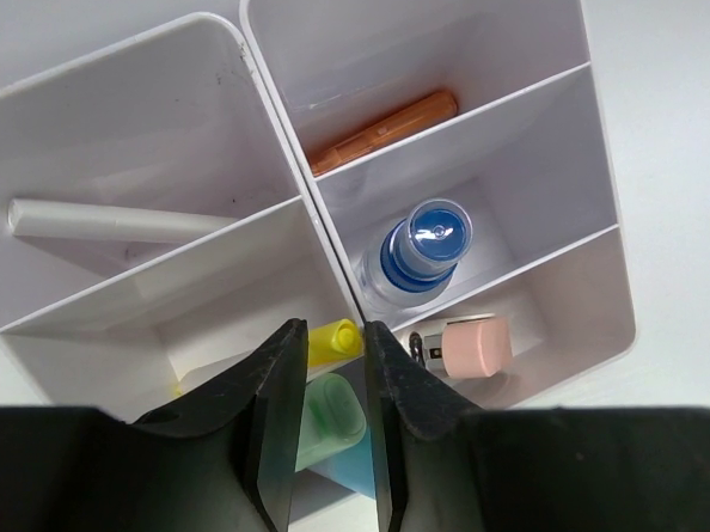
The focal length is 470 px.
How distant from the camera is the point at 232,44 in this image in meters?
0.12

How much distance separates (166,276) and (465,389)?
0.494 ft

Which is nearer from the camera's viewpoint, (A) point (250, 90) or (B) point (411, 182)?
(A) point (250, 90)

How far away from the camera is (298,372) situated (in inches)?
5.32

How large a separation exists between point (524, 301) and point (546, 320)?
15mm

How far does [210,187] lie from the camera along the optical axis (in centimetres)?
21.4

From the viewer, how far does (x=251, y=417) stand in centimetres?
7.9

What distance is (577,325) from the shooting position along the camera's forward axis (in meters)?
0.21

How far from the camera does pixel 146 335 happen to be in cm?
22.0

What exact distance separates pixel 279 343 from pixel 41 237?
10.4 cm

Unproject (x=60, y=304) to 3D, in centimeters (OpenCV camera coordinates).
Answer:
(-8.2, 1.1, 12.8)

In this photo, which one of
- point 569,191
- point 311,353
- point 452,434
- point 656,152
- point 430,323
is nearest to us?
point 452,434

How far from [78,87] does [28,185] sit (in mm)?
48

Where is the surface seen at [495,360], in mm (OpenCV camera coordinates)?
(55, 37, 181)

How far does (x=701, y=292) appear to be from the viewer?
25.4 centimetres

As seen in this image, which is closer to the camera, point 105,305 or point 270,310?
point 105,305

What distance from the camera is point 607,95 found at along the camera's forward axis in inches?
10.47

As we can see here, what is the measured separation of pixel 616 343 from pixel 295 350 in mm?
131

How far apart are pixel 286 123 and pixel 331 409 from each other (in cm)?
8.5

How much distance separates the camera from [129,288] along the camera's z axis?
0.14 meters

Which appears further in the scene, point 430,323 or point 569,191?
point 430,323

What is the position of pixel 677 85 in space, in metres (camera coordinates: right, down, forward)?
(0.184, -0.103, 0.269)

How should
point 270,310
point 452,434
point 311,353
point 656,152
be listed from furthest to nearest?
point 656,152 > point 270,310 > point 311,353 > point 452,434
